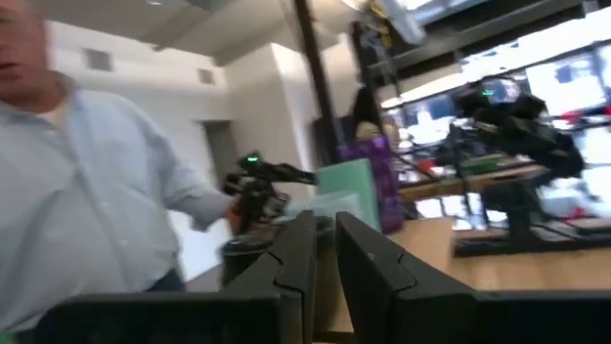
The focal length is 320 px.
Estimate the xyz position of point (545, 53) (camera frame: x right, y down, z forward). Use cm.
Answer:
(325.9, -161.7, 431.0)

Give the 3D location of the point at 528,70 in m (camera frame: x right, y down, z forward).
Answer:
(3.090, -1.404, 4.394)

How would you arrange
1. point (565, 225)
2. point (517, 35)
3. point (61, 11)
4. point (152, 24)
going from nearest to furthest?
point (565, 225)
point (61, 11)
point (152, 24)
point (517, 35)

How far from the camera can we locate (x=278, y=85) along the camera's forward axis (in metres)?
4.87

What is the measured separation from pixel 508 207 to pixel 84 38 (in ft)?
14.58

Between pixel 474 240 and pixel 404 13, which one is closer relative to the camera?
pixel 474 240

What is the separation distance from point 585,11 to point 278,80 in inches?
163.12

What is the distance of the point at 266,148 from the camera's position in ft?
16.58

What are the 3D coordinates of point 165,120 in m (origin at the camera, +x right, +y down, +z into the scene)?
(-1.898, -0.697, 4.290)

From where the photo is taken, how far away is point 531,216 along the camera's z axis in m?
0.65

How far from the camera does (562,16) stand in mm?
4191

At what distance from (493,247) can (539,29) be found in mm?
5019

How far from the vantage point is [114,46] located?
385.3cm

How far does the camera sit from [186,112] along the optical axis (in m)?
4.60

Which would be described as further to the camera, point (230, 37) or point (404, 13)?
point (230, 37)

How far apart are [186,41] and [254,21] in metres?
1.02

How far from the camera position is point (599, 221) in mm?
692

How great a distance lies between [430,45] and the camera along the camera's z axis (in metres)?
4.75

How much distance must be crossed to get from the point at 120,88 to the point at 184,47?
1236mm

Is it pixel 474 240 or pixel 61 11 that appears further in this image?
pixel 61 11

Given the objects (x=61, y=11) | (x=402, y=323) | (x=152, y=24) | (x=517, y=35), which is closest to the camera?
(x=402, y=323)

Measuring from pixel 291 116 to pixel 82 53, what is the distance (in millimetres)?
2693

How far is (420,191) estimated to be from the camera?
1.72 meters
